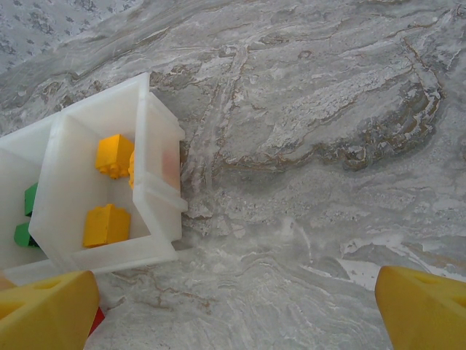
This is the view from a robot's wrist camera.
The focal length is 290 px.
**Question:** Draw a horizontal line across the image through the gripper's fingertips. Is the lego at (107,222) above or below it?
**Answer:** The lego at (107,222) appears above the gripper's fingertips in the image.

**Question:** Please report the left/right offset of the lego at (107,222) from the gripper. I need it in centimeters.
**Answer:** Approximately 12.9 centimeters to the left.

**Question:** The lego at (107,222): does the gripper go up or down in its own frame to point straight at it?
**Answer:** Shift down.

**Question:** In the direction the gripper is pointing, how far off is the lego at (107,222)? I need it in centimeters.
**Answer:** Roughly 17.0 centimeters ahead of the tips.

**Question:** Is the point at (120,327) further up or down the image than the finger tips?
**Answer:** The point at (120,327) is further down in the image.

